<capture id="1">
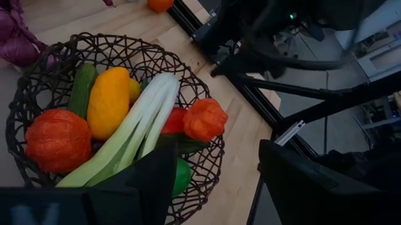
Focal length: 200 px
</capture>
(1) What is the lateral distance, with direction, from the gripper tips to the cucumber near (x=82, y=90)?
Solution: left: 19.5cm
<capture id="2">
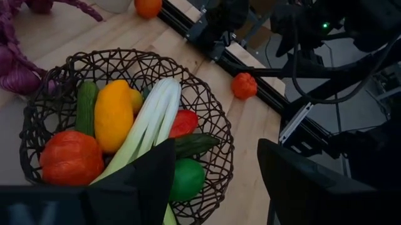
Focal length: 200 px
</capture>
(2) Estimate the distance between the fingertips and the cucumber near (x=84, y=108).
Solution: 28.8cm
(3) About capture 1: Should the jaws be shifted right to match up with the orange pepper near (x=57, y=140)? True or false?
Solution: false
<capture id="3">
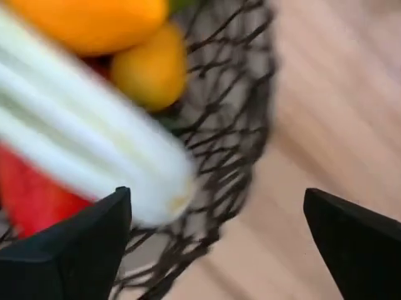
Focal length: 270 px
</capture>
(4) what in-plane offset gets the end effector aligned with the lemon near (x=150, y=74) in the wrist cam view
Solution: left: 4.1cm and up: 4.2cm
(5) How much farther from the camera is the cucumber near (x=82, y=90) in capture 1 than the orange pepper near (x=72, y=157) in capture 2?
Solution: 7.3cm
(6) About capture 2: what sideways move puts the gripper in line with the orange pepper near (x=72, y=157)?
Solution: left: 16.4cm
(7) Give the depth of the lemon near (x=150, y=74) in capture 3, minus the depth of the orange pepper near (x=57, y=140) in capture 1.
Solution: -5.1cm
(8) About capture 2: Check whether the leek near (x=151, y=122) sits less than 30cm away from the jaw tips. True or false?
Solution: true
